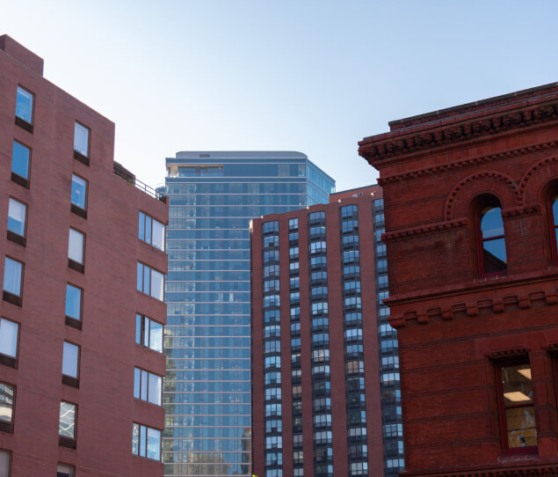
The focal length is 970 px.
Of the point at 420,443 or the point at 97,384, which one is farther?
the point at 97,384

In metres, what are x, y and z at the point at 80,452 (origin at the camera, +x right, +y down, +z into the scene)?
(-11.31, 12.19, 55.22)

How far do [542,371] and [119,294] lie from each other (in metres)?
39.7

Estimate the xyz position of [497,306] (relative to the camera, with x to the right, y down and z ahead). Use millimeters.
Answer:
(6082, 1893, 26938)

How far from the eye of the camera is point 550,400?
25.7 metres

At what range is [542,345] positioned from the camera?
26141 millimetres

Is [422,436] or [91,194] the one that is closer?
[422,436]

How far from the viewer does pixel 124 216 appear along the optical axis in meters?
64.2

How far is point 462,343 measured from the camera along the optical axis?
27.2 metres

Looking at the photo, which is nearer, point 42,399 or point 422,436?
point 422,436

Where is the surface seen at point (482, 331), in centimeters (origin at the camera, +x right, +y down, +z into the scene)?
(569, 259, 2705)

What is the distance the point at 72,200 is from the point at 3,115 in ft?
23.2

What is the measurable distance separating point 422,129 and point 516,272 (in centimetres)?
552

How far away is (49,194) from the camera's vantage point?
5744cm

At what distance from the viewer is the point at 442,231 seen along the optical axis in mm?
28906

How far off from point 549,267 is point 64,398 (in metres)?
35.3

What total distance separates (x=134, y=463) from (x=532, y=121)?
39.7m

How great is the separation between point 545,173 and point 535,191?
1.98ft

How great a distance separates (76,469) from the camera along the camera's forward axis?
179 ft

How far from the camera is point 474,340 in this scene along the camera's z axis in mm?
27078

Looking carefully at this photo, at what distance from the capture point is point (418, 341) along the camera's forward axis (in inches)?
1099
